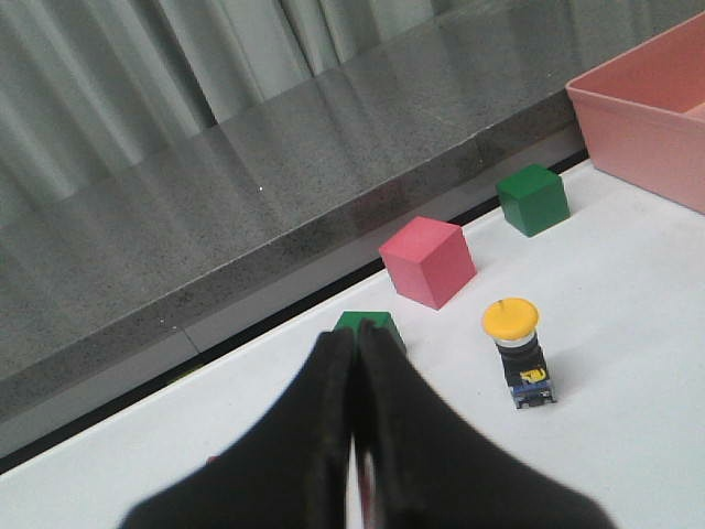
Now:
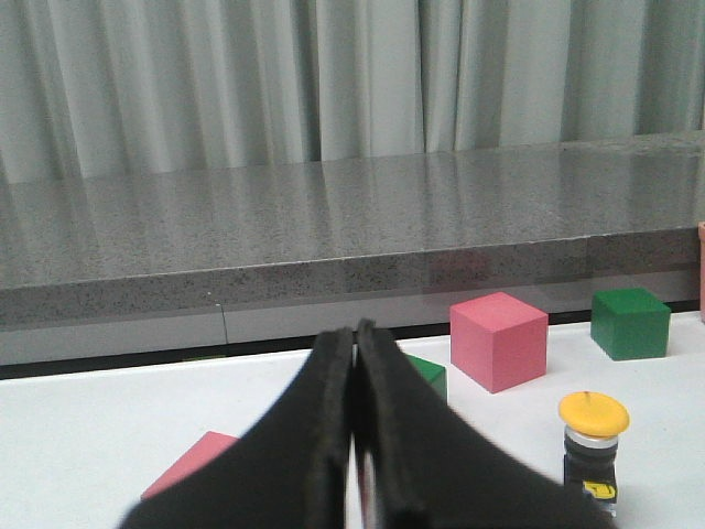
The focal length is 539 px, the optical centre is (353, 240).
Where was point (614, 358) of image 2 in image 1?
[529, 235]
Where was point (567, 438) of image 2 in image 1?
[497, 345]
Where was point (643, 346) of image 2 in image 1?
[549, 215]
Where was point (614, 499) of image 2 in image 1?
[547, 377]
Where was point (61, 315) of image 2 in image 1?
[37, 394]
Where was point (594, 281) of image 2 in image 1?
[494, 170]
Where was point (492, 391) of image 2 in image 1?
[437, 308]
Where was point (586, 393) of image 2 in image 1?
[501, 303]
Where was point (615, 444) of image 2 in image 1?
[534, 335]
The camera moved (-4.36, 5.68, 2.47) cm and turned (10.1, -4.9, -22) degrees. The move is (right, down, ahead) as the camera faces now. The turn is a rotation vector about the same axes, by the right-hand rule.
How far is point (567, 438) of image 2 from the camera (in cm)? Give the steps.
Match in image 1: (497, 345)
Lens distortion: small
Without the rotation = (497, 345) rotated by (-10.1, 4.9, 22) degrees = (483, 511)
Parallax in x = 483 - 567 = -84 px
Pixels from centre = 483 - 353 = 130 px
Depth = (focal length * move right - pixels from centre * move ahead) / parallax = (539 * (-4.36) - 130 * 2.47) / (-84) = (-2350.04 - 321.1) / (-84) = -2671.14 / (-84) = 31.8 cm
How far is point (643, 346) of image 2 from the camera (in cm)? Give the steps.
Match in image 1: (549, 215)
Lens distortion: small
Without the rotation = (549, 215) rotated by (-10.1, 4.9, 22) degrees = (583, 398)
Parallax in x = 583 - 643 = -60 px
Pixels from centre = 583 - 353 = 230 px
Depth = (focal length * move right - pixels from centre * move ahead) / parallax = (539 * (-4.36) - 230 * 2.47) / (-60) = (-2350.04 - 568.1) / (-60) = -2918.14 / (-60) = 48.6 cm
